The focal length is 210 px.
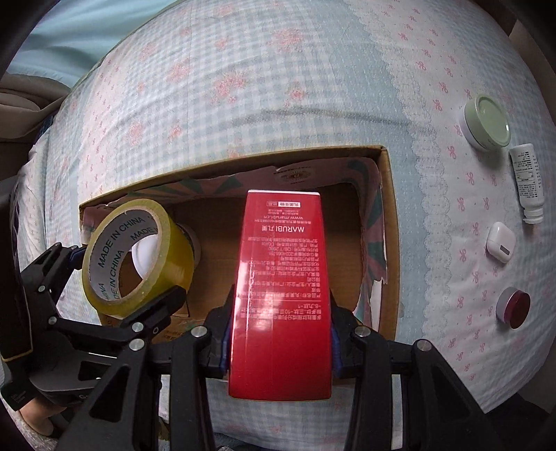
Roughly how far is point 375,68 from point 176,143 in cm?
26.9

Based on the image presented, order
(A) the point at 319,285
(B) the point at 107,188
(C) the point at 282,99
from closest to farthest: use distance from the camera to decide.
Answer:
(A) the point at 319,285, (C) the point at 282,99, (B) the point at 107,188

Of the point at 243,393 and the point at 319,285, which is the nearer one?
the point at 243,393

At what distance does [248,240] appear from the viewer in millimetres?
99

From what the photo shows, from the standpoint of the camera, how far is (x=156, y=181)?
5.56 inches

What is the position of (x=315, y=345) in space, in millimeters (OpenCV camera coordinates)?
(15, 43, 77)

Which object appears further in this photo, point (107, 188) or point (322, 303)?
point (107, 188)

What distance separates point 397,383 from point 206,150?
0.386m

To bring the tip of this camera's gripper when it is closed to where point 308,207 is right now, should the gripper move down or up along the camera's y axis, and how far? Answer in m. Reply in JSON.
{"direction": "up", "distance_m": 0.052}

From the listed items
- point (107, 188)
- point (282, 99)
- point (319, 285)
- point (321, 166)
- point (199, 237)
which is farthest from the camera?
point (107, 188)

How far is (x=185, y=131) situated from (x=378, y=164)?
23.5cm

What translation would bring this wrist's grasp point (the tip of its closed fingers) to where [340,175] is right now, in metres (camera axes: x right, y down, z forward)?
(0.048, -0.087, 0.034)

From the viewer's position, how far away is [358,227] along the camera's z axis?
7.92 inches

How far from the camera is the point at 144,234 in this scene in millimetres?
168

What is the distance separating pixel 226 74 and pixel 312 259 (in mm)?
264

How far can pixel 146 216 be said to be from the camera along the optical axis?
0.144 metres

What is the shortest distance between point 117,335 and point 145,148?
272 mm

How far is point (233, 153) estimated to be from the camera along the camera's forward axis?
22.1 cm

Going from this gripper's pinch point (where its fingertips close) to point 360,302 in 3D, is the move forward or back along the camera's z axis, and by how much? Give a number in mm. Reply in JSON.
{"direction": "forward", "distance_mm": 59}

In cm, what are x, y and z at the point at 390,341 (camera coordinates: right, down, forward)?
(4.6, 4.3, 7.1)

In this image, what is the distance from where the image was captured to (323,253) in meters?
0.095

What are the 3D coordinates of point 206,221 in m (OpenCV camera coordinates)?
(-0.083, -0.019, 0.235)

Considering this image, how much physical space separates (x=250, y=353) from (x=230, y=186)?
0.122 meters

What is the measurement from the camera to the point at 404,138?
0.597 ft

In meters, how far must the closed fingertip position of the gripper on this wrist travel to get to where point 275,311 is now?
0.046

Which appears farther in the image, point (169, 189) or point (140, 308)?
point (169, 189)

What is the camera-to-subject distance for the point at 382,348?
0.064 meters
